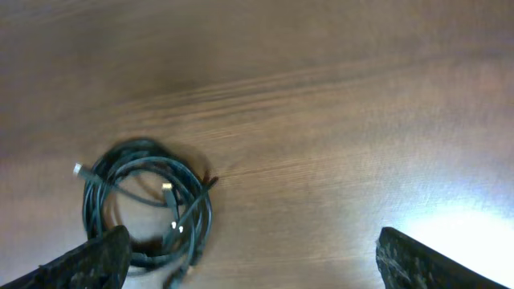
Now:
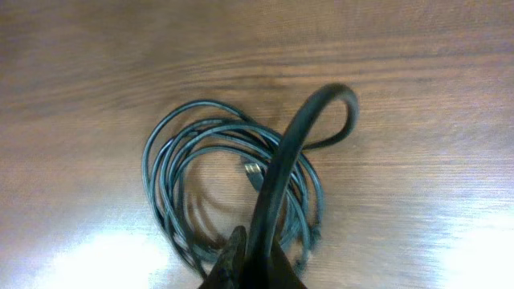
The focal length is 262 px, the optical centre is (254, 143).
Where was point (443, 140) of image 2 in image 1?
[286, 150]
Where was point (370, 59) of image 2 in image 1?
[231, 95]
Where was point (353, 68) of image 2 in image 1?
[220, 103]
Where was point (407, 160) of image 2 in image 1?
[264, 168]
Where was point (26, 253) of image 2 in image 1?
out of view
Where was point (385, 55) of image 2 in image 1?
[241, 92]
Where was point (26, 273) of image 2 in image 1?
out of view
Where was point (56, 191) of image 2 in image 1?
out of view
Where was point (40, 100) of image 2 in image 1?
out of view
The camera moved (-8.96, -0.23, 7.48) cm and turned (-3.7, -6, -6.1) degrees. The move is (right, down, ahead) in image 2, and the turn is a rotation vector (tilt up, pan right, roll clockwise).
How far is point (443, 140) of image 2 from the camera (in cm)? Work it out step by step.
Same point in image 1: (286, 150)
Lens distortion: small
With the camera's turn undone = (286, 150) rotated by (3.7, 6, 6.1) degrees = (314, 138)
Disparity in x = 314 - 443 = -129 px
Pixels from centre = 314 - 254 = 60 px
Depth = (focal length · move right - pixels from centre · move ahead) / disparity = (262 · (-8.96) - 60 · 7.48) / (-129) = (-2347.52 - 448.8) / (-129) = -2796.32 / (-129) = 21.7 cm
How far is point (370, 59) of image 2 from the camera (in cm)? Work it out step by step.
Same point in image 1: (231, 95)
Lens distortion: small
With the camera's turn undone = (231, 95) rotated by (3.7, 6, 6.1) degrees = (265, 77)
Disparity in x = 265 - 370 = -105 px
Pixels from centre = 265 - 254 = 11 px
Depth = (focal length · move right - pixels from centre · move ahead) / disparity = (262 · (-8.96) - 11 · 7.48) / (-105) = (-2347.52 - 82.28) / (-105) = -2429.8 / (-105) = 23.1 cm
